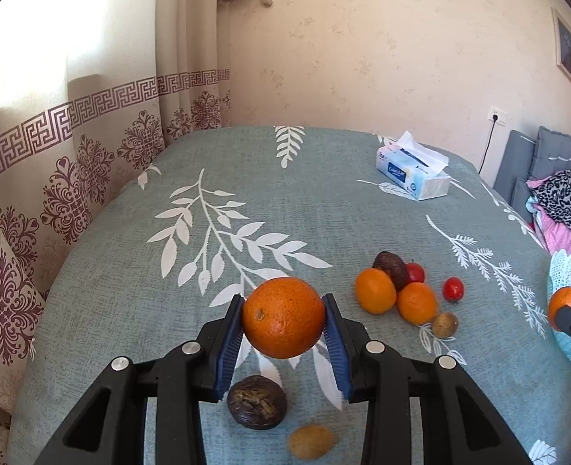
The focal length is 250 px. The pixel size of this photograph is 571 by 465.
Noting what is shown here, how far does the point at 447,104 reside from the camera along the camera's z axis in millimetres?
959

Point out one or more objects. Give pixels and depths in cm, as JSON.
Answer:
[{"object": "dark wrinkled fruit", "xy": [256, 402], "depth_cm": 12.6}, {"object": "small brownish fruit", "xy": [310, 441], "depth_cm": 10.8}, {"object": "tissue box", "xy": [413, 171], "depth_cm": 35.6}, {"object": "grey-green leaf-print cloth", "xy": [134, 294], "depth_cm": 19.9}]

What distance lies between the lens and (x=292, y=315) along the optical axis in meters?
0.09

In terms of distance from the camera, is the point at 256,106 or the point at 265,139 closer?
the point at 265,139

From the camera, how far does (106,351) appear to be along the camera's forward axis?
5.78 inches

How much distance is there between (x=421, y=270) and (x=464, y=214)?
8.80 inches

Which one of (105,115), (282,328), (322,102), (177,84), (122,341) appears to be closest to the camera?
(282,328)

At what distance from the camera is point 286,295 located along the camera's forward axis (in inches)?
3.91

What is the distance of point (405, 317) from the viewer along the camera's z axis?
0.20 metres

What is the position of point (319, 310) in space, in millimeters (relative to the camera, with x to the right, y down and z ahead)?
(15, 33, 100)

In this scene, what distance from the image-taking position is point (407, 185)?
378mm

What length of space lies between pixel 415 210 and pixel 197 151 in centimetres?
40.7

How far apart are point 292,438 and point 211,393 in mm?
101

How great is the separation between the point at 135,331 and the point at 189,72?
2.396 feet

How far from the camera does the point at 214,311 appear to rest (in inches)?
8.03

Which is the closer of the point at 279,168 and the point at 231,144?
the point at 279,168

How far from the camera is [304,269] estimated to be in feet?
0.82

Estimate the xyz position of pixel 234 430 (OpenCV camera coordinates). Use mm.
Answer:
(-35, 135, 125)
